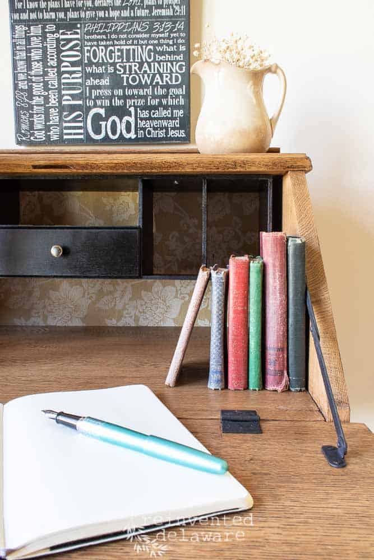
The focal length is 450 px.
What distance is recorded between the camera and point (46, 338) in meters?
1.10

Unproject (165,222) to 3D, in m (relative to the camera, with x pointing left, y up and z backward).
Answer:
(0.06, 0.16, -1.24)

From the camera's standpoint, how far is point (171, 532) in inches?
15.5

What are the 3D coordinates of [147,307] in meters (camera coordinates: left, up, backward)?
(0.11, -0.08, -1.29)

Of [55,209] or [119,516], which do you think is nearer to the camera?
[119,516]

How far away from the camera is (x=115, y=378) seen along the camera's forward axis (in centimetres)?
79

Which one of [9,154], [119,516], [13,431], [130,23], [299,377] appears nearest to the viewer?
[119,516]

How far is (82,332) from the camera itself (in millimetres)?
1177

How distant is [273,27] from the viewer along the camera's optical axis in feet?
3.92

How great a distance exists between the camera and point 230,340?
2.50 feet

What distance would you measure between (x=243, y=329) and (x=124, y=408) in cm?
24

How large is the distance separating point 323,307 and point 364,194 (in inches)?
25.0

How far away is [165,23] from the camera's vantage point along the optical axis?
118cm

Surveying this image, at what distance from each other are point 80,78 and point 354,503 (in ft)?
3.90

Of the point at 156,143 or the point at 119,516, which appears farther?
the point at 156,143

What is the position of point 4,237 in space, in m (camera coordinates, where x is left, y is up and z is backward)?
(0.37, 0.09, -0.92)

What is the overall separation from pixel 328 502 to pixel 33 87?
1.23 metres

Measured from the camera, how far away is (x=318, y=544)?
376mm

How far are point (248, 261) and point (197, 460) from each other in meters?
0.39

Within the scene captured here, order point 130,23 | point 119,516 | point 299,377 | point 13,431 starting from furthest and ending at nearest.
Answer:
point 130,23, point 299,377, point 13,431, point 119,516

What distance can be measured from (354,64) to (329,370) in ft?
3.01

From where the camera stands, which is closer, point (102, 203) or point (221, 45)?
point (221, 45)

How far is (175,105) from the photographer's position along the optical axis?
1.21 m
